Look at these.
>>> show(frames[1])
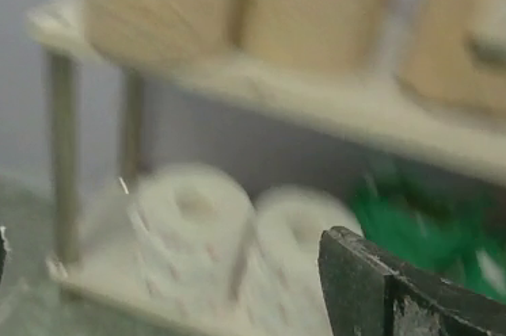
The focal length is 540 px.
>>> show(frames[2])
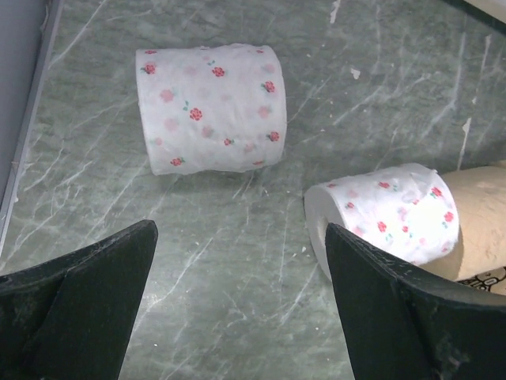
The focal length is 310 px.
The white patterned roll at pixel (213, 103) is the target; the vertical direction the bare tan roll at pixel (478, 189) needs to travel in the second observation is up.
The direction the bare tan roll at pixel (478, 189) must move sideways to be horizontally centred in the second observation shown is left.
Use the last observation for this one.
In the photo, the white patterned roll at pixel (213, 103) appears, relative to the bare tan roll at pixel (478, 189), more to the left.
